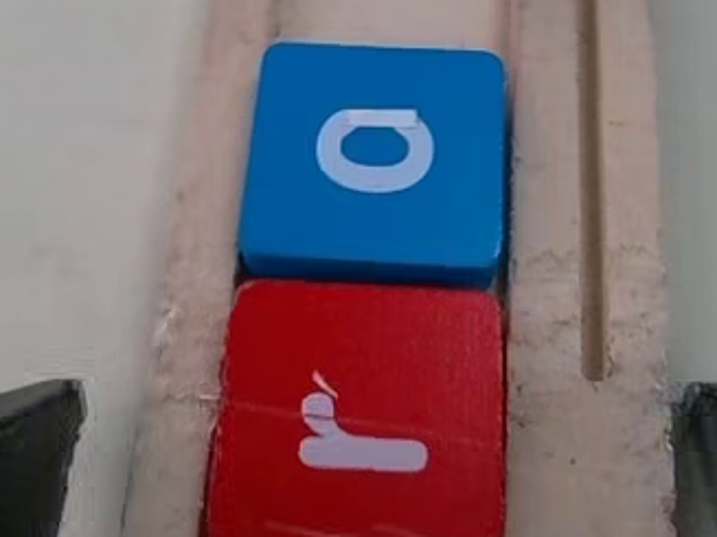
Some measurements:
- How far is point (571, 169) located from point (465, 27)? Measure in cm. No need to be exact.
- 3 cm
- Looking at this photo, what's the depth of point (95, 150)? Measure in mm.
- 115 mm
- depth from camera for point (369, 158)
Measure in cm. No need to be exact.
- 10 cm
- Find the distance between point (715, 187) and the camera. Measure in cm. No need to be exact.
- 11 cm
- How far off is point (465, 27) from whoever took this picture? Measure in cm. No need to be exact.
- 12 cm
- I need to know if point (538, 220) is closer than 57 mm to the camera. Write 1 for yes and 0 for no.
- 0
